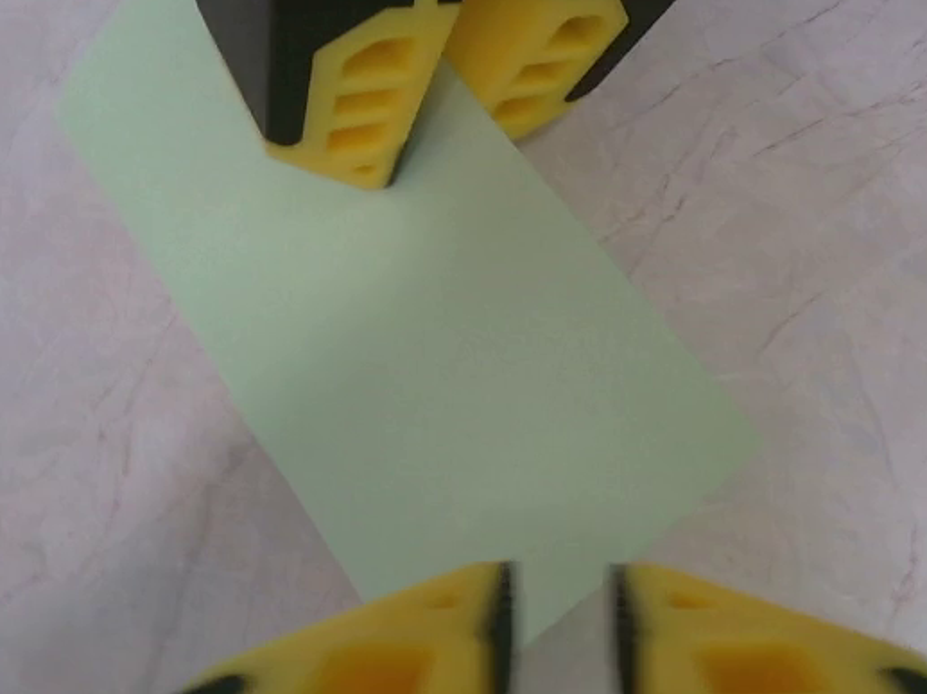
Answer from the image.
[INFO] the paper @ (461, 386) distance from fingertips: 2.2 inches
